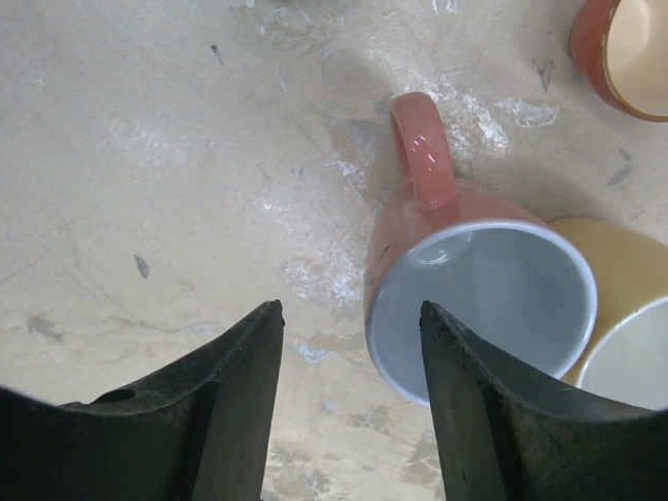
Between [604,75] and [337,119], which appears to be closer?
[604,75]

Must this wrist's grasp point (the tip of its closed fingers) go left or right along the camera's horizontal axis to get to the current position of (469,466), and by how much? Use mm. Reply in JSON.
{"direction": "right", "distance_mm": 22}

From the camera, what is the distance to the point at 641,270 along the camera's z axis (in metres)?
0.17

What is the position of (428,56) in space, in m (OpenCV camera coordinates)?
(0.045, -0.092, 0.215)

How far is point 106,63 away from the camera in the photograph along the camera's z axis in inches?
8.53

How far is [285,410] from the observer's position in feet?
1.01

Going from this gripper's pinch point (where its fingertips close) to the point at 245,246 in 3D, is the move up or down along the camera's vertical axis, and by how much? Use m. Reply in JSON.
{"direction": "up", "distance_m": 0.030}

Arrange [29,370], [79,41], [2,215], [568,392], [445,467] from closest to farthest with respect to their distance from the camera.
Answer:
1. [568,392]
2. [445,467]
3. [79,41]
4. [2,215]
5. [29,370]

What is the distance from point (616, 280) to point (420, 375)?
8.7 centimetres

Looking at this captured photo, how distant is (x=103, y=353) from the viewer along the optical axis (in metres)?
0.29

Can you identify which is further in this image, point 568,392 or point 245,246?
point 245,246

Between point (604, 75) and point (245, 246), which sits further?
point (245, 246)

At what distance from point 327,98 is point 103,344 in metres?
0.20

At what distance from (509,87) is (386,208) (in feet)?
0.28

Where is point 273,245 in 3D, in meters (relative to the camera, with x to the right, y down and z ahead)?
(-0.033, -0.003, 0.257)

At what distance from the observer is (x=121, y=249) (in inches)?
10.13

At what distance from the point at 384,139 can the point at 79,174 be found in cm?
15.8

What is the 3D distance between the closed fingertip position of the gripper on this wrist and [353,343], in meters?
0.14

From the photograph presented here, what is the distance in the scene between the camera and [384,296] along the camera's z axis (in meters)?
0.15

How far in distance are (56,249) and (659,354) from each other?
1.056 feet

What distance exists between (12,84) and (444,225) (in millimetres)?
215

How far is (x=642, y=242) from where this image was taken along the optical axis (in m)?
0.19

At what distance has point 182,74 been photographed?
8.61 inches

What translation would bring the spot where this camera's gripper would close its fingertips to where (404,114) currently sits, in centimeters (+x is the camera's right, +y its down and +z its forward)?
(1.9, -7.5, 0.6)

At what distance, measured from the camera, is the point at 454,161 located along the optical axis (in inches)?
9.29

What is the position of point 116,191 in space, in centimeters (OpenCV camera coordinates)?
(-11.4, -3.1, 24.3)

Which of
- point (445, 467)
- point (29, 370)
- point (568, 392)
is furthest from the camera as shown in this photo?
point (29, 370)
